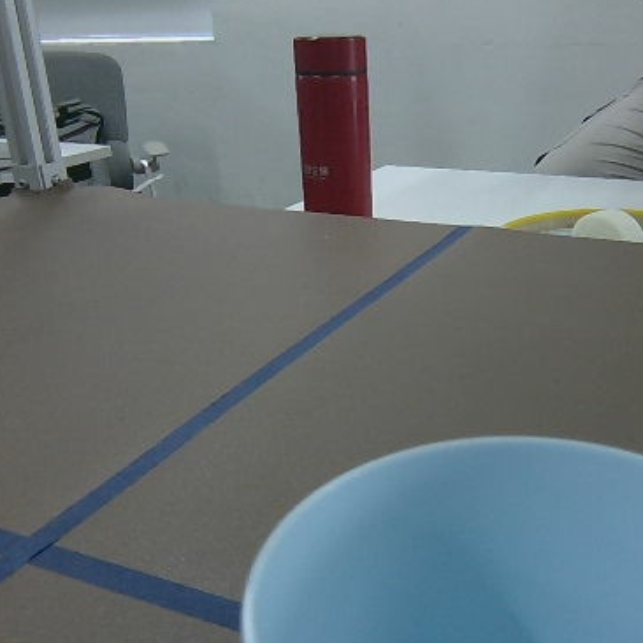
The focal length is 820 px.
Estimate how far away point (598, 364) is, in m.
0.37
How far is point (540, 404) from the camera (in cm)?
33.9
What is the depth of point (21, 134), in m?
0.70
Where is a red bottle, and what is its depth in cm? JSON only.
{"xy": [331, 122], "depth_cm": 71.0}
